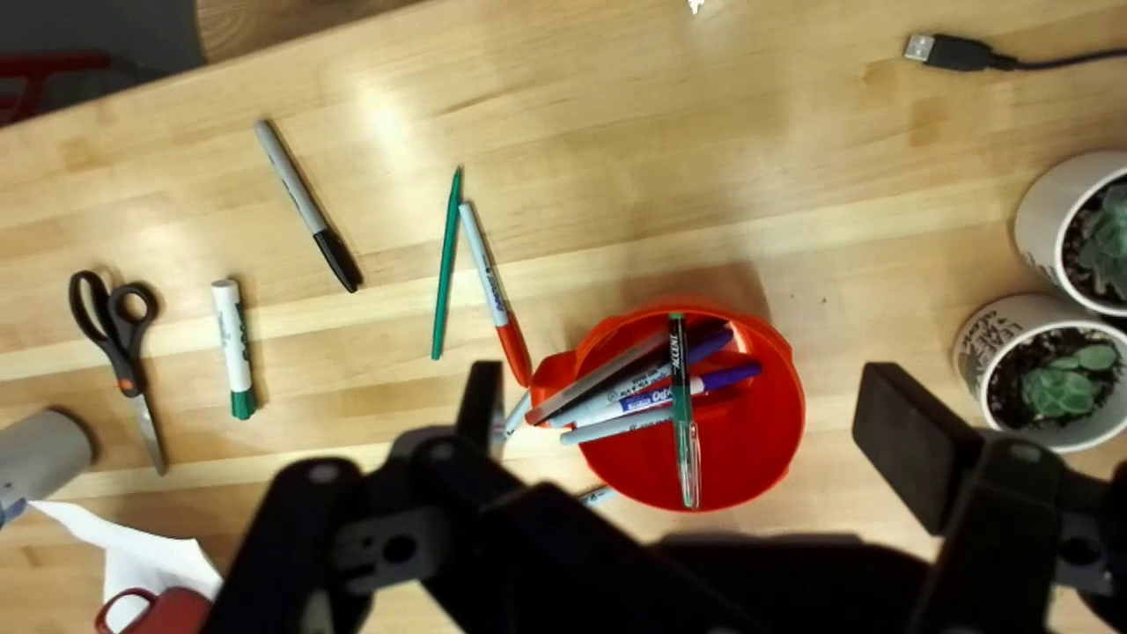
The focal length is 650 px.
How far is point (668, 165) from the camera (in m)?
0.412
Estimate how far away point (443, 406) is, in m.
0.508
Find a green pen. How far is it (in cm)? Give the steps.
Location: (455, 187)
Endpoints: (434, 359), (459, 166)
Size in the image = √((459 - 434)² + (359 - 166)²) = 195 px
Physical size ≈ 14.5 cm
Distance from the camera = focal length × physical size / size in the image = 650 × 14.5 / 195 = 48.3 cm
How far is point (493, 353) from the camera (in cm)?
48.3
